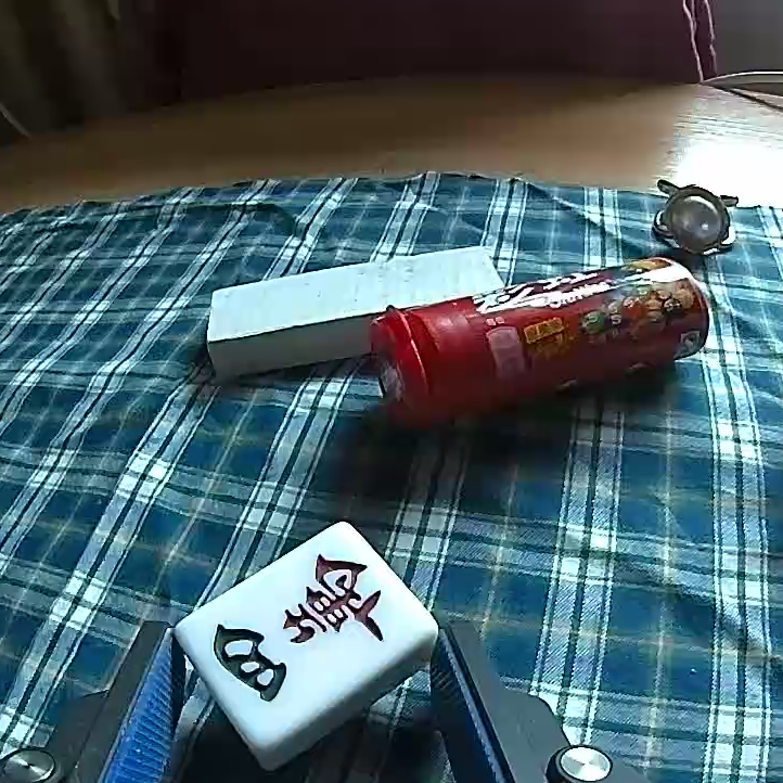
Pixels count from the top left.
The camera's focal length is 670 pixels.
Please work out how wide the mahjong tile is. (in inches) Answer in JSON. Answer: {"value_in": 1.5}
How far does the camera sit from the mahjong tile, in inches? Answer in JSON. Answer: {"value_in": 4.3}
